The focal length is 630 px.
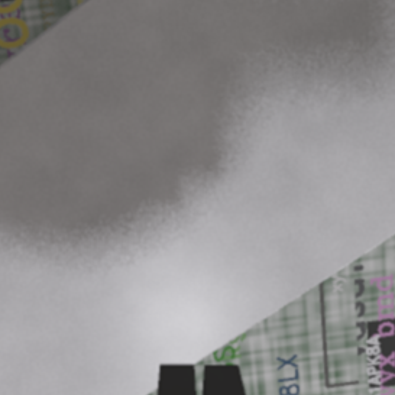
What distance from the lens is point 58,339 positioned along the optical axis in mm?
195

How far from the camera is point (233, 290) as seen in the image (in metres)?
0.20

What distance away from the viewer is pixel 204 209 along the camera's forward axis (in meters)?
0.19

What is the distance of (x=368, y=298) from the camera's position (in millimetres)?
258

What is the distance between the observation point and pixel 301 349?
0.26 meters

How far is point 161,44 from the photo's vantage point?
177 millimetres
